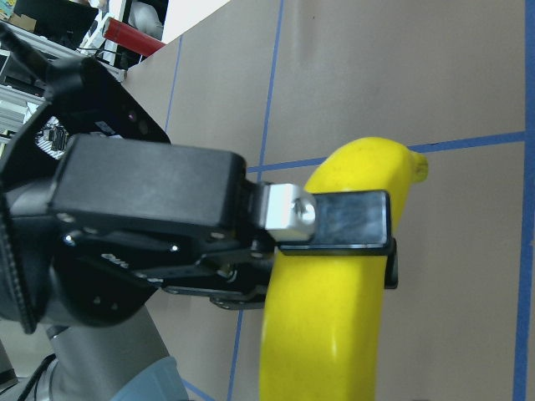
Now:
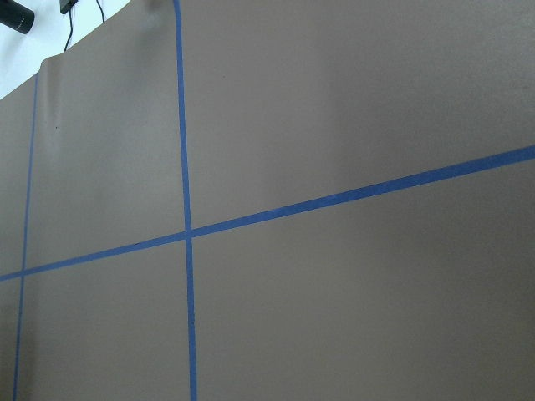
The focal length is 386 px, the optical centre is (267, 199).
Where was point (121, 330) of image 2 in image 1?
[401, 238]
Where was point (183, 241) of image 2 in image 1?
[520, 144]
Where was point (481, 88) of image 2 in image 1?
out of view
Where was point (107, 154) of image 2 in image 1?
[391, 42]
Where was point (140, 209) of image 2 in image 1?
[444, 104]
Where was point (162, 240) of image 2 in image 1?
[480, 141]
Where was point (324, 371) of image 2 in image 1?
out of view
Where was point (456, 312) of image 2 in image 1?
out of view
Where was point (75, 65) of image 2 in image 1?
out of view
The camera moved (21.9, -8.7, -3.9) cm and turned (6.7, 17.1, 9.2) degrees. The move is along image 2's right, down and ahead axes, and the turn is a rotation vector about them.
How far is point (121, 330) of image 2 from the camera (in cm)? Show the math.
Same point in image 1: (401, 238)
Lens distortion: small
With the camera's turn undone = (401, 238) rotated by (-6.7, -17.1, -9.2) degrees = (290, 269)
Shift in x = 290 − 121 = 169 px
Pixels from centre = 290 − 267 = 23 px
Depth = (focal length × move right − pixels from centre × move ahead) / shift = (386 × 21.9 − 23 × (-3.9)) / 169 = (8453.4 − (-89.7)) / 169 = 8543.1 / 169 = 50.6 cm
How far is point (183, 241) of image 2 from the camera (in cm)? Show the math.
Same point in image 1: (520, 144)
Lens distortion: small
With the camera's turn undone = (520, 144) rotated by (-6.7, -17.1, -9.2) degrees = (370, 168)
Shift in x = 370 − 183 = 187 px
Pixels from centre = 370 − 267 = 103 px
Depth = (focal length × move right − pixels from centre × move ahead) / shift = (386 × 21.9 − 103 × (-3.9)) / 187 = (8453.4 − (-401.7)) / 187 = 8855.1 / 187 = 47.4 cm
